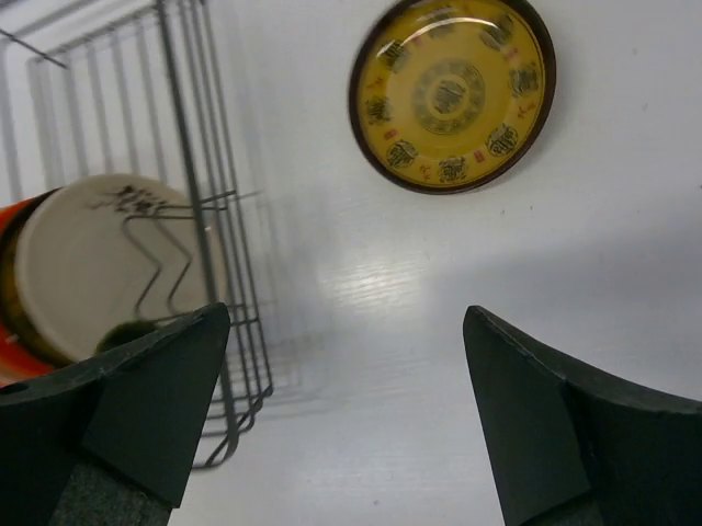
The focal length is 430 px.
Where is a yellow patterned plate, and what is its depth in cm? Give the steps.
Position in the image: (454, 76)
Edge pixels: (350, 96), (552, 96)
Size in the image = 552 - 350 = 202 px
True size ≈ 14.7 cm
Distance from the camera = focal length · true size / size in the image = 430 · 14.7 / 202 = 31.3 cm
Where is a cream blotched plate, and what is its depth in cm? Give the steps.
Position in the image: (83, 271)
Edge pixels: (19, 298), (191, 220)
Size in the image = √((191 - 19)² + (298 - 220)²) = 189 px
True size ≈ 13.0 cm
Distance from the camera = focal length · true size / size in the image = 430 · 13.0 / 189 = 29.6 cm
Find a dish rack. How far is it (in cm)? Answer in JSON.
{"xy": [125, 95], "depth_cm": 42.2}
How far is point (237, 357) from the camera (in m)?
0.383
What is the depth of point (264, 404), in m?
0.377
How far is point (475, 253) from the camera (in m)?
0.324
